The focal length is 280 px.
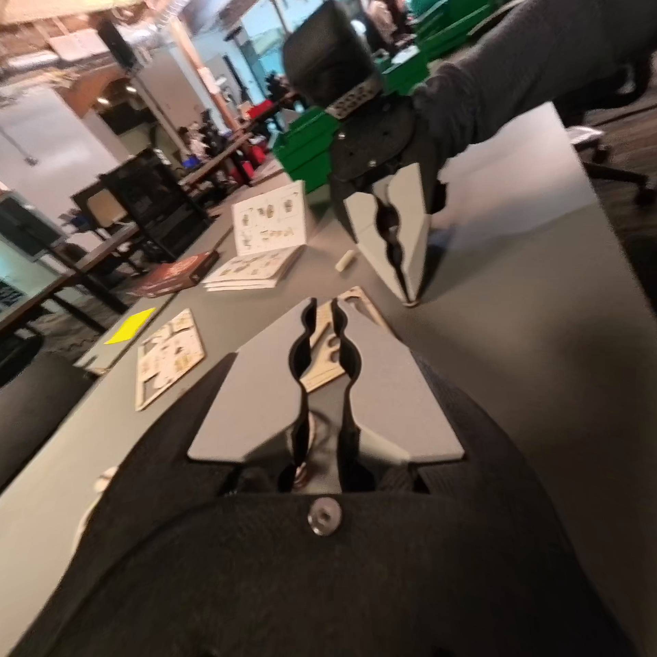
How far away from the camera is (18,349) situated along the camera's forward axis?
2.057 meters

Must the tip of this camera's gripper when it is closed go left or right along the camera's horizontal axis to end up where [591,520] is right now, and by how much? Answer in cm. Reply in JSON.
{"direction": "right", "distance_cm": 10.1}

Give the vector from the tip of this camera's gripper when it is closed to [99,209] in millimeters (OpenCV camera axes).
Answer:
(-1796, -917, 2008)

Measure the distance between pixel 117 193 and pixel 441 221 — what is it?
2148mm

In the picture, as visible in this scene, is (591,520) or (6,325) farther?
(6,325)

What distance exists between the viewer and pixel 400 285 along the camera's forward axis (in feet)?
0.712

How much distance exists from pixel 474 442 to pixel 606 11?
1.129 feet

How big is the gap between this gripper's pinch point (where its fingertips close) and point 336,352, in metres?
0.084

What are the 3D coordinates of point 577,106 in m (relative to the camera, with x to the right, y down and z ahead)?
(0.737, -0.657, 0.817)

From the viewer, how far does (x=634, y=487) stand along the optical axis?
10.6 centimetres

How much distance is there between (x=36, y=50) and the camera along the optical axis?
4.082 metres

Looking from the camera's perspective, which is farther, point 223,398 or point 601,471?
point 601,471

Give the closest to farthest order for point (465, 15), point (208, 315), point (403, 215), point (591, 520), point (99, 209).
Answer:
point (591, 520) < point (403, 215) < point (208, 315) < point (465, 15) < point (99, 209)

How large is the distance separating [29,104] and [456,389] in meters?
8.119

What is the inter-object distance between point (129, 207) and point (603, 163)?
255.7 cm

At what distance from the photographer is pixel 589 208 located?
205 millimetres

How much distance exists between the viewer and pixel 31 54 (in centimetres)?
392.5

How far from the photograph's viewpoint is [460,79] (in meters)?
0.229

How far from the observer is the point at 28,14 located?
12.155 feet

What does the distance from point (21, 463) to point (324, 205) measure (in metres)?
0.604

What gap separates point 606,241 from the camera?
181mm

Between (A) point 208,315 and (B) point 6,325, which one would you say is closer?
(A) point 208,315

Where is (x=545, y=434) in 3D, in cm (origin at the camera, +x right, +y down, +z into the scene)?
(10.2, 5.0, 13.0)

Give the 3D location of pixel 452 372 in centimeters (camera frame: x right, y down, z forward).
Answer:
(7.7, 2.7, 17.0)

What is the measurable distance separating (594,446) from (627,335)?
0.064 metres

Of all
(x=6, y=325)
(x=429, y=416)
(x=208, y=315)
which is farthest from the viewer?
(x=6, y=325)

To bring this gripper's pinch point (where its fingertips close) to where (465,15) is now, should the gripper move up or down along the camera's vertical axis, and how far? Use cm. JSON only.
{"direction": "up", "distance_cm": 105.1}
